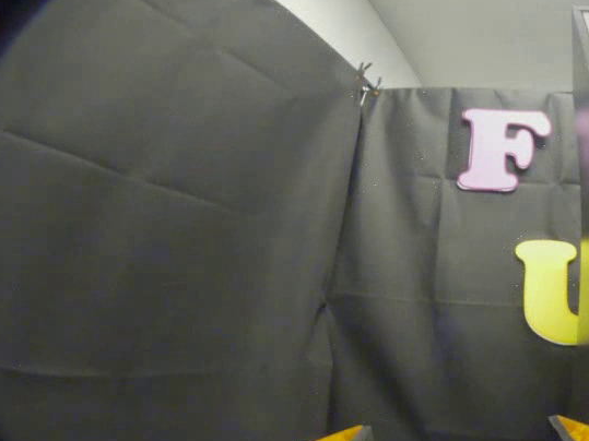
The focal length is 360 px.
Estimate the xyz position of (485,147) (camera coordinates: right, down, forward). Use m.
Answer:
(0.577, -0.276, 0.955)

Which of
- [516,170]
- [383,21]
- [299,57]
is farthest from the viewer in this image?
[383,21]

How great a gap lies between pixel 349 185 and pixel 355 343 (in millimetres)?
559

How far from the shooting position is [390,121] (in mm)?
1165

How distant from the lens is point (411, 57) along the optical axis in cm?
251.2

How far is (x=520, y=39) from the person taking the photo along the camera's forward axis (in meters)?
1.82

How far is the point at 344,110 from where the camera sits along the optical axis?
3.857 feet

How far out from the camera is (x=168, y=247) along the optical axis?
0.68 metres

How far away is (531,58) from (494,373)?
2.57 metres

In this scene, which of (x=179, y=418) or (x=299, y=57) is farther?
(x=299, y=57)

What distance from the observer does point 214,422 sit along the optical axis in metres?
0.64

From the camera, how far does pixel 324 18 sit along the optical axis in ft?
5.33

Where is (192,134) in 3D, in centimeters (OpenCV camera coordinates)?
(-24.7, -21.3, 75.5)

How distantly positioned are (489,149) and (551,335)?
675 millimetres

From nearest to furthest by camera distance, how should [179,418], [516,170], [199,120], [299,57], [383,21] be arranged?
[179,418]
[199,120]
[516,170]
[299,57]
[383,21]

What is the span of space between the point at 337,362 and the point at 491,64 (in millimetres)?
2673

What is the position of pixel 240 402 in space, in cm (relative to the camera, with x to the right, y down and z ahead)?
(-16.5, 44.4, 70.0)

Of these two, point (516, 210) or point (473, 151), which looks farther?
point (473, 151)

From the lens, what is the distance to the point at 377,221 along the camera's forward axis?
1.02 meters

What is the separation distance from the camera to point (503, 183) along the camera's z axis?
88.5cm

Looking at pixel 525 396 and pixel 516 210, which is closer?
pixel 525 396

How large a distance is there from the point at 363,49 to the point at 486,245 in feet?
5.62

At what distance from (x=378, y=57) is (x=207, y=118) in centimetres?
177.8
